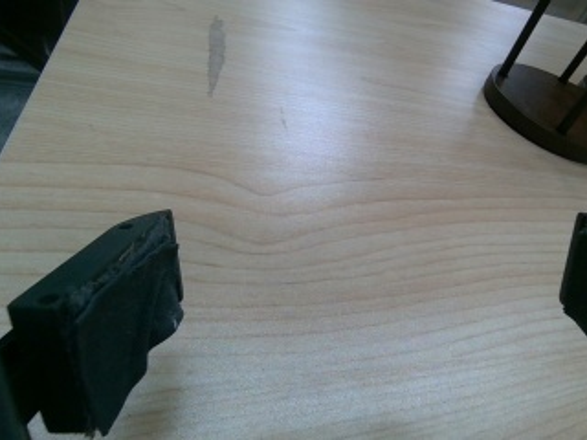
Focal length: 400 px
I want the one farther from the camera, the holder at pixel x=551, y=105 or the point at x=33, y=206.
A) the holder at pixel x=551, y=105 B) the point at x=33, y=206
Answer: A
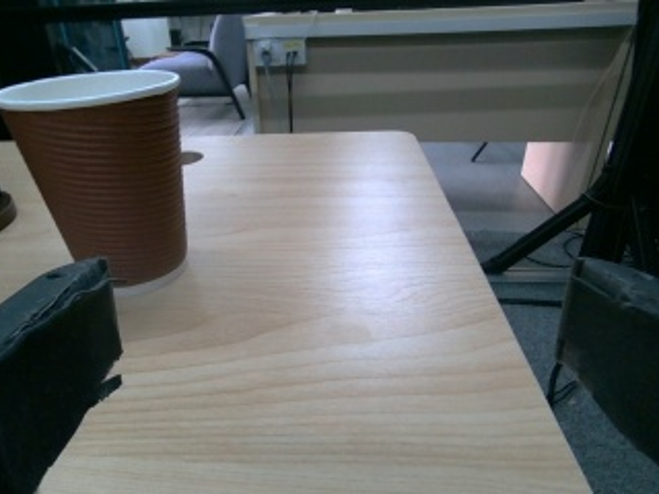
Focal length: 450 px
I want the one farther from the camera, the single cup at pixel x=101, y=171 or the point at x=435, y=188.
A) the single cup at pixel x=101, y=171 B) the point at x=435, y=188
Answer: B
